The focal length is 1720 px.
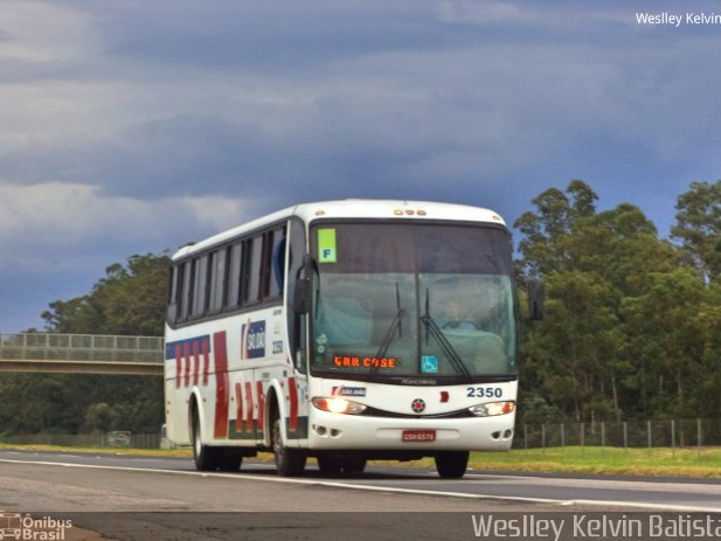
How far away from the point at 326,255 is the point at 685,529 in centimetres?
1212

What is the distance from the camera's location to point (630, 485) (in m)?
21.7

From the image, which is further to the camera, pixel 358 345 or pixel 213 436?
pixel 213 436

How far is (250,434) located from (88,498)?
961 centimetres

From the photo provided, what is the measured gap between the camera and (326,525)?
13469mm

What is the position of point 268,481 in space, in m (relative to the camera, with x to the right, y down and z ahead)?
(-1.21, 2.77, 22.50)

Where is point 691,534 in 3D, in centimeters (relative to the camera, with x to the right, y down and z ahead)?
(234, 187, 1218)

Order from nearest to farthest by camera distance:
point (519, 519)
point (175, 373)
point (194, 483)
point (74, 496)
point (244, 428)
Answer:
point (519, 519), point (74, 496), point (194, 483), point (244, 428), point (175, 373)

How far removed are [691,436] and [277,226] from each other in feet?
128

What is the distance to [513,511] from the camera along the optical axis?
48.0ft

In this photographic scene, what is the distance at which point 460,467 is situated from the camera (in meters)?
25.2

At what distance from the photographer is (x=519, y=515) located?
45.9 feet

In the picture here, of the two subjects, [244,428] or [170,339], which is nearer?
[244,428]

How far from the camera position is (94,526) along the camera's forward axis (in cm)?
1333

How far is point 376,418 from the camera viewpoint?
2341cm

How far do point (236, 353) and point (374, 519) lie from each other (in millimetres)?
13954

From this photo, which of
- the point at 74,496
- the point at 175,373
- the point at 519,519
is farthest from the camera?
the point at 175,373

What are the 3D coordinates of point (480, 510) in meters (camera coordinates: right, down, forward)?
(1.05, 2.10, 15.04)

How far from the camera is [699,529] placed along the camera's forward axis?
1255cm

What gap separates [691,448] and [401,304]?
1456 inches

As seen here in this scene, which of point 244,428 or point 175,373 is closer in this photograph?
point 244,428

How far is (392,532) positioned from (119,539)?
2.04 metres

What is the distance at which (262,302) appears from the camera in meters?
26.3
